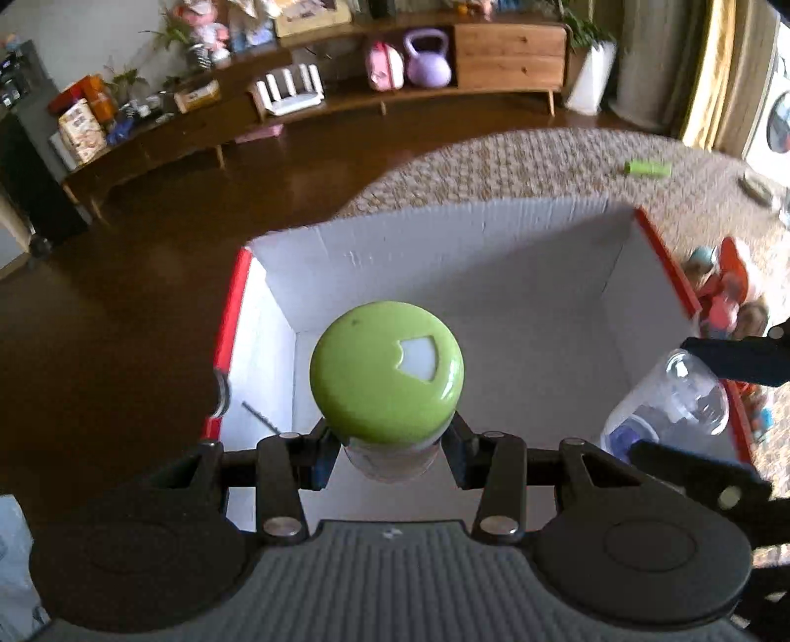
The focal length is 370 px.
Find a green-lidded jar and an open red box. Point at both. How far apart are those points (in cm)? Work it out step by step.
Green-lidded jar: at (386, 378), depth ≈ 9.5 cm
Open red box: at (230, 315), depth ≈ 19.9 cm
Gap across the image ≈ 9.4 cm
Depth gap = 19.9 - 9.5 = 10.4 cm
Straight-line distance = sqrt(gap across the image^2 + depth gap^2) = sqrt(9.4^2 + 10.4^2) = 14.0 cm
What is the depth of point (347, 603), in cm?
4.4
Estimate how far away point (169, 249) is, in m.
1.248
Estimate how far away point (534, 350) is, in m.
0.276
